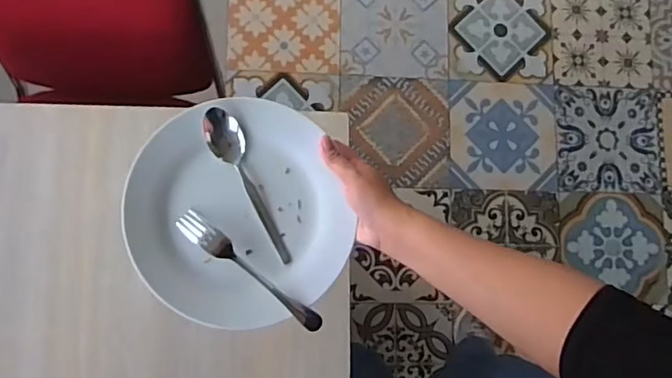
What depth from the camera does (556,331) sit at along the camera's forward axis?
461 mm

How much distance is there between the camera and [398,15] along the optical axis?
154.2 centimetres

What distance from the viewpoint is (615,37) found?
5.280ft

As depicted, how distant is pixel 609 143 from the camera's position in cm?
156.1

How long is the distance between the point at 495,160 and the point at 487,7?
17.34 inches

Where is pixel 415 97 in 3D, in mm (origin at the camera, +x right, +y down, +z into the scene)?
(216, -248, 1518)

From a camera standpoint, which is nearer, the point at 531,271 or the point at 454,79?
the point at 531,271

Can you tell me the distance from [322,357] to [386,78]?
0.96 m

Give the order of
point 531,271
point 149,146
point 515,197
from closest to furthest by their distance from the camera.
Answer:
point 531,271
point 149,146
point 515,197

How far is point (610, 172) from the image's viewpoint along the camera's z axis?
1.55 metres

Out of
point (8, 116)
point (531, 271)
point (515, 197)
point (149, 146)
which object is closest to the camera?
point (531, 271)

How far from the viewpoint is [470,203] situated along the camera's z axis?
59.08 inches

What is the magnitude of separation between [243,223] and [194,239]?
0.168ft

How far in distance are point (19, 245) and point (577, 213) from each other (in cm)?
134.2

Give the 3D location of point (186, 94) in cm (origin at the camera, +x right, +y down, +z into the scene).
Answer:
(-27.3, -17.2, 102.6)

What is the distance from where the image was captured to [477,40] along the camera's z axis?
5.127 feet

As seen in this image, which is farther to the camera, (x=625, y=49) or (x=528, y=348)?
(x=625, y=49)

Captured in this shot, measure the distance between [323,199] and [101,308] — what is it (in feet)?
1.06

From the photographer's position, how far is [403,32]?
153.7cm

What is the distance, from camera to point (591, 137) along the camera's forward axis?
1.55 metres

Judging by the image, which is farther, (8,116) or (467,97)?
(467,97)

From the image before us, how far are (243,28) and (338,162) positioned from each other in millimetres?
1044

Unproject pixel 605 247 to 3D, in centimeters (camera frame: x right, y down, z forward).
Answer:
(73.2, 15.9, 152.0)
